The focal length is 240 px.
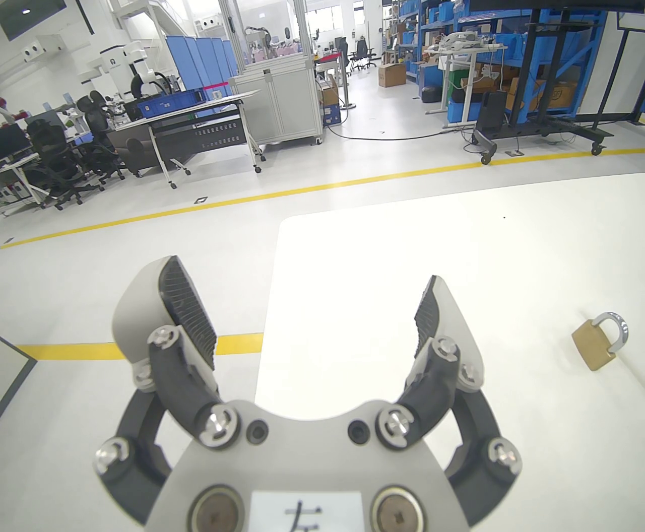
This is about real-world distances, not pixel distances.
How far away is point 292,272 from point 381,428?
35.4cm

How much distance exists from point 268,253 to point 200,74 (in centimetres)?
345.6

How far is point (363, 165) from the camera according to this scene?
2317mm

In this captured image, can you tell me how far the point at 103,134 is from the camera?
3074mm

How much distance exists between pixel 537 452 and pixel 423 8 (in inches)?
230.91

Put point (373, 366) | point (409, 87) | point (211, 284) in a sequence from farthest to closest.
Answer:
point (409, 87), point (211, 284), point (373, 366)

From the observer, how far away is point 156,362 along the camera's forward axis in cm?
7.6

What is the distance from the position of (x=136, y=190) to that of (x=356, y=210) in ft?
11.318

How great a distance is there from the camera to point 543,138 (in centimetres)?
210.6

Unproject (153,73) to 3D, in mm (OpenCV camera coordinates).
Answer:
(-2018, -2423, 2844)

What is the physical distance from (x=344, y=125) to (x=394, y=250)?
3537mm

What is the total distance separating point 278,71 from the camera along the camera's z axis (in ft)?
8.234

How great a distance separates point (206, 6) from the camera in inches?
142.52

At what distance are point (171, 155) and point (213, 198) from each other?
1.034m

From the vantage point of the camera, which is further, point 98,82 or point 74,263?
point 98,82

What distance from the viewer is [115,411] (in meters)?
0.965

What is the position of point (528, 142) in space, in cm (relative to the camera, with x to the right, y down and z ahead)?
(199.7, -114.3, 209.2)

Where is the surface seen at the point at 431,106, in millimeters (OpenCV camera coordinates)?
(1713, -2329, 3393)

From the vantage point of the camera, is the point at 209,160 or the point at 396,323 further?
the point at 209,160

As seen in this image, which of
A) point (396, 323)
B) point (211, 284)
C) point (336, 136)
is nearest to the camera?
point (396, 323)

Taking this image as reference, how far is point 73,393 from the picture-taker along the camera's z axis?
1053mm

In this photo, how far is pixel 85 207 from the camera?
9.337 feet

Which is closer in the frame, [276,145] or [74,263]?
[74,263]
